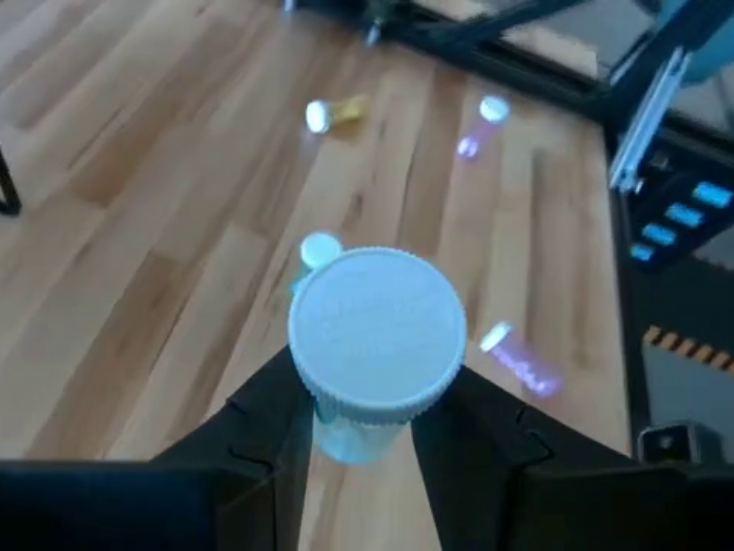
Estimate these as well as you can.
<question>answer left or right: which way must the bottle at x=494, y=107 move to be horizontally centred in the image?</question>
<answer>Left</answer>
<question>Compared to the bottle at x=494, y=107, is the white cap at x=375, y=312 more to the left or to the right in this photo?</question>
<answer>Left</answer>
<question>As seen in the frame, should the bottle at x=494, y=107 be carried up or down to reach the white cap at x=375, y=312?</question>
<answer>Down</answer>
<question>Does the width of the white cap at x=375, y=312 fall short of 0.01 meters?</question>
<answer>No</answer>
<question>does moving the bottle at x=494, y=107 to the white cap at x=375, y=312 mean bringing it closer to the camera or farther from the camera?</question>
<answer>Closer</answer>
